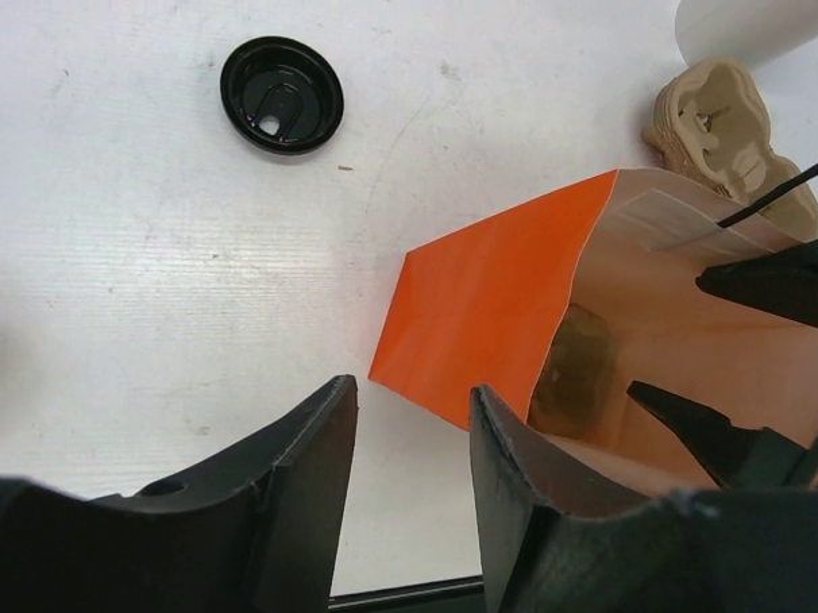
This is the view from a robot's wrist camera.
Query: If the gripper moved a little to the right in this view, would it get closer to the black lid?
a) yes b) no
Result: b
Query: Suppose the picture is shown in a mirror. Does the black lid then appear on the right?
a) yes b) no
Result: a
